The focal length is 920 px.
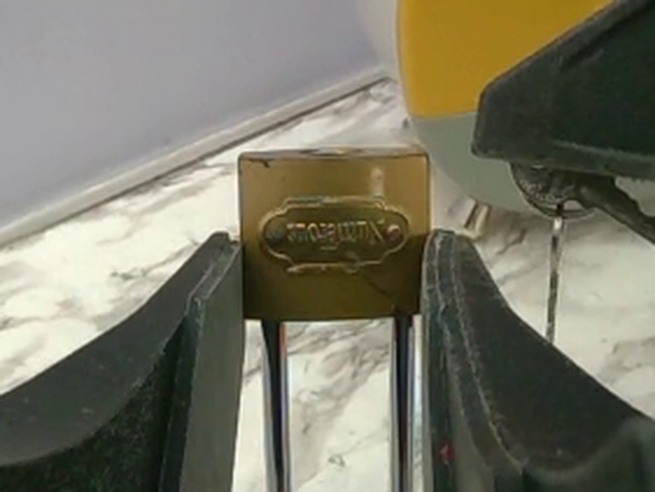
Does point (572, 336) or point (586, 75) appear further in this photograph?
point (572, 336)

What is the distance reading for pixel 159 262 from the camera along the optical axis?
1.867ft

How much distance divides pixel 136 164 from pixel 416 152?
1.833 ft

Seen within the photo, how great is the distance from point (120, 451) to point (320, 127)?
63.8cm

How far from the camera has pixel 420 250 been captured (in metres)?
0.141

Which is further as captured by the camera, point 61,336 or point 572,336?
point 61,336

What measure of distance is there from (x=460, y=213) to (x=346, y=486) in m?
0.204

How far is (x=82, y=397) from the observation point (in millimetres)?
87

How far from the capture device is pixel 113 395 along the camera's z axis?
8.6cm

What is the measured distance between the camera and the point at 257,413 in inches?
3.49

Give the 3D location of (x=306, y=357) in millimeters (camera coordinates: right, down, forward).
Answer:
(-10, 57, 483)

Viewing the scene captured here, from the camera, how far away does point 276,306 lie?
0.368 ft

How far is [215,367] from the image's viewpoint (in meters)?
0.093

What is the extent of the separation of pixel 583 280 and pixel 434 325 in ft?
1.395

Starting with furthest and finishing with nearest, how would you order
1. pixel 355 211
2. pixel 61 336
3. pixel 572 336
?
pixel 61 336, pixel 572 336, pixel 355 211

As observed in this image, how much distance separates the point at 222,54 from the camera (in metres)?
0.697

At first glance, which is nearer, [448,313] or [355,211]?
[448,313]

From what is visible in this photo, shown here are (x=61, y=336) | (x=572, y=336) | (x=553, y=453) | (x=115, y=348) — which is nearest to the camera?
(x=553, y=453)

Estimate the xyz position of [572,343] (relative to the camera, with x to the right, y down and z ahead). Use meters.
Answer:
(0.126, 0.050, 0.471)

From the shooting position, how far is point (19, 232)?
620 mm

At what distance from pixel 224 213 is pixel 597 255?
0.240 metres

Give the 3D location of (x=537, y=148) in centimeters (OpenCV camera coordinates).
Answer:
(3.6, -1.7, 15.3)

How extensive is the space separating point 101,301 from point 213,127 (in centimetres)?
21.8
